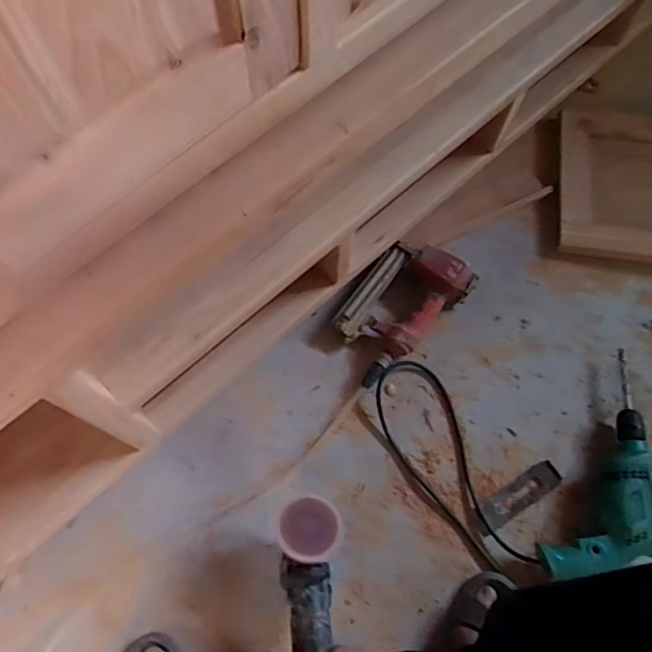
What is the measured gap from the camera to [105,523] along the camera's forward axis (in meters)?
0.840

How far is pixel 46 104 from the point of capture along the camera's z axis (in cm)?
31.1

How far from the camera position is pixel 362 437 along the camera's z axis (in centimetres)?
87.6

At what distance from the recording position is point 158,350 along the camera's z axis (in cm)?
68.8

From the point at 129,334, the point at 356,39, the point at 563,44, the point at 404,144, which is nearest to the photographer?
the point at 356,39

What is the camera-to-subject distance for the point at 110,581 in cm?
80.9

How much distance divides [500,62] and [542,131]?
262 mm

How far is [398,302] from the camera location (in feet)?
3.095

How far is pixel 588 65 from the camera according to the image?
1.065 m

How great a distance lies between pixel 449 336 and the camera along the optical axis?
961 mm

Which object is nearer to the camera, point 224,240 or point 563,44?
point 224,240

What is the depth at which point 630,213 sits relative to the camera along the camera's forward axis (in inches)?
41.19

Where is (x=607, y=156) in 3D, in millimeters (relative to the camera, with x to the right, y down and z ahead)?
(562, -338, 1109)

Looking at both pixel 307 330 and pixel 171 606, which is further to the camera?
pixel 307 330

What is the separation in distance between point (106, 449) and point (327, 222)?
455 millimetres

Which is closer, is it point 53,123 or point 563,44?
point 53,123

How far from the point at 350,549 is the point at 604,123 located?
3.155 ft

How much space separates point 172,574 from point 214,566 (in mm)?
62

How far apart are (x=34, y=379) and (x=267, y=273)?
33.3cm

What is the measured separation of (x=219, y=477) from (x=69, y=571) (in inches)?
9.80

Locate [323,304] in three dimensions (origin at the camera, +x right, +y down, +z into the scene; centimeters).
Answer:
(-0.4, -3.7, 92.9)

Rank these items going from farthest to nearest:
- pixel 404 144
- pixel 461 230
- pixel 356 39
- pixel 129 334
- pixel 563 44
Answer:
pixel 461 230 → pixel 563 44 → pixel 404 144 → pixel 129 334 → pixel 356 39

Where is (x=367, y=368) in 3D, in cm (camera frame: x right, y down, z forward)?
(6.7, 7.0, 90.3)
